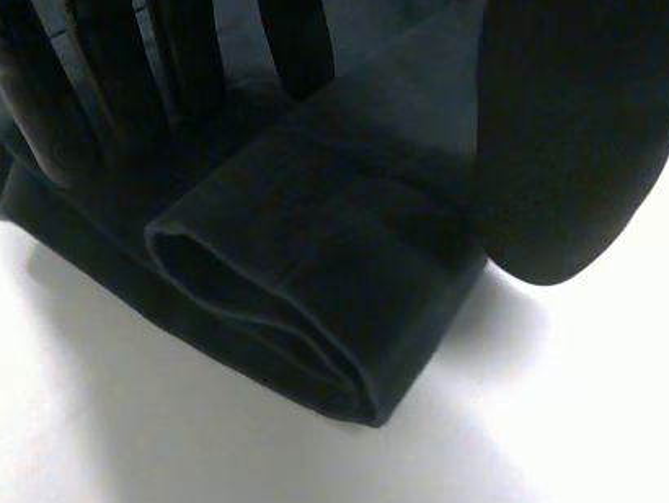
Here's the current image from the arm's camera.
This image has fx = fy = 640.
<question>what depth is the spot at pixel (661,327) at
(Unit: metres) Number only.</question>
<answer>0.224</answer>
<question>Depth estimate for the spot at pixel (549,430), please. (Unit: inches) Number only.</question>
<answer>8.1</answer>
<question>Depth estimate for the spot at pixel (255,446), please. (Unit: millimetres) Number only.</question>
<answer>203</answer>
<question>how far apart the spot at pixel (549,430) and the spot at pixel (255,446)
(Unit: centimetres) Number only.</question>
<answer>9.1</answer>
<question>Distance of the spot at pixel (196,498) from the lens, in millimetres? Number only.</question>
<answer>193</answer>
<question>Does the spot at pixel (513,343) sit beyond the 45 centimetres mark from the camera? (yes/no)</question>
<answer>No</answer>
